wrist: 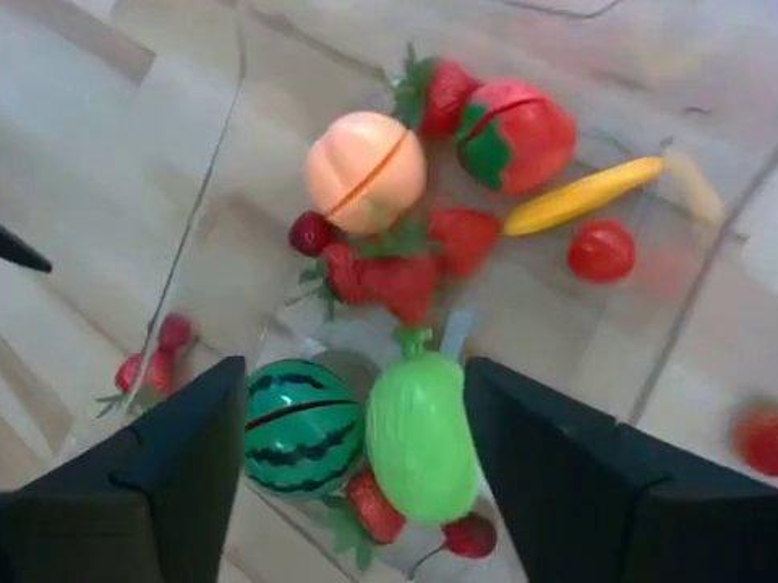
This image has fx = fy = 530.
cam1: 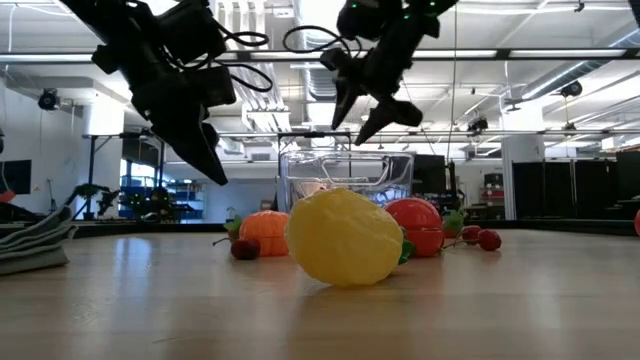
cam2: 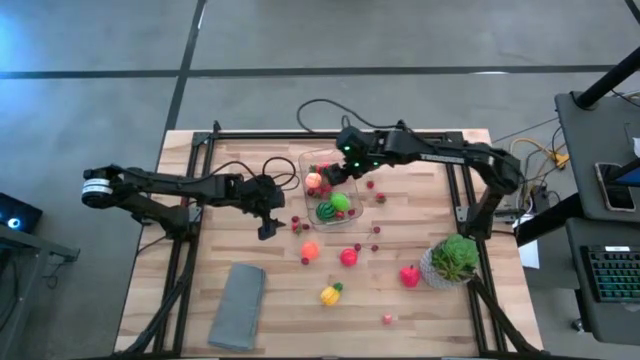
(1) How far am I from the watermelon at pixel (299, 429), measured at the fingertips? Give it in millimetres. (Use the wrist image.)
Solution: ~119 millimeters
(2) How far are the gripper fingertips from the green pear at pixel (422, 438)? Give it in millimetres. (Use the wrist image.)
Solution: ~116 millimeters
